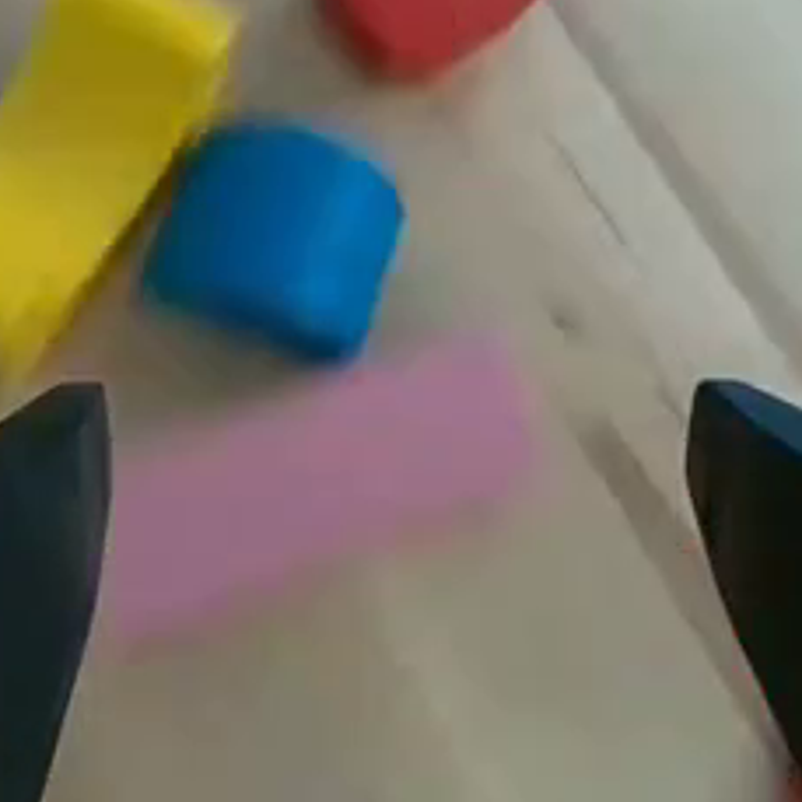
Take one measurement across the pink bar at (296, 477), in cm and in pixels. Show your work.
True size ≈ 2.6 cm
Edge pixels: (266, 405), (332, 563)
Apparent size = √((332 − 266)² + (563 − 405)²) = 171 px
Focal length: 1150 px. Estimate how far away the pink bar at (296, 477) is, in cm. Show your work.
Depth = focal length × true size ÷ apparent size = 1150 × 2.6 ÷ 171 = 17.5 cm
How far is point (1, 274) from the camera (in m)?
0.153
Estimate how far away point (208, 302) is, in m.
0.176
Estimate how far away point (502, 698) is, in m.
0.170
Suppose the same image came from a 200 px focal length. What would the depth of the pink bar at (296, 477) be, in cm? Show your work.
Depth = focal length × true size ÷ apparent size = 200 × 2.6 ÷ 171 = 3.0 cm
